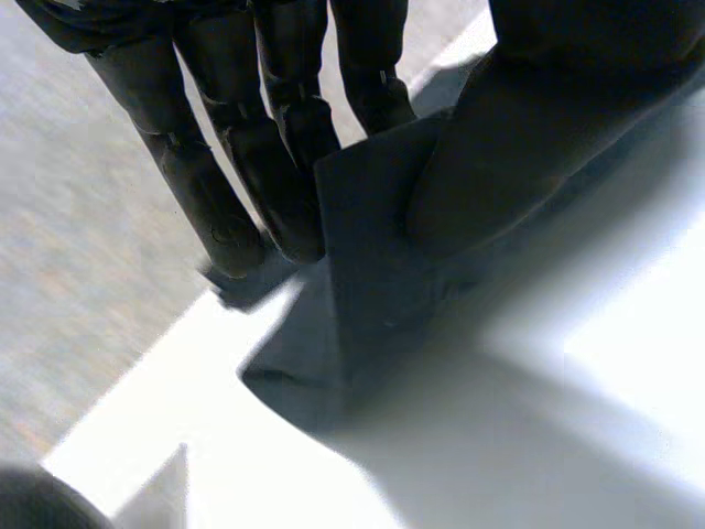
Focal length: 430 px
Q1. Tell me the distance from the viewpoint to point (26, 226). Use a full sentence.
A1. The camera is separated from point (26, 226) by 527mm.

Q2. Distance, point (142, 244) to point (39, 430)? Use a full sentence.
A2. The distance from point (142, 244) to point (39, 430) is 275mm.

Q3. How far does point (62, 358) lie from the point of view of this shot? Use a full sentence.
A3. From where the picture was taken, point (62, 358) is about 562mm away.

Q4. What is the distance between the camera and point (33, 50)? Use a full sentence.
A4. The scene depth at point (33, 50) is 508mm.

Q5. Estimate the camera's range to point (55, 94). Use a full sentence.
A5. In this image, the depth of point (55, 94) is roughly 523mm.

Q6. depth of point (39, 430)
Use a full sentence.
A6. Point (39, 430) lies at roughly 560mm from the camera.

Q7. Estimate how far from the lens point (142, 244) is. Use a full sentence.
A7. Seen from the camera, point (142, 244) lies at a depth of 588mm.

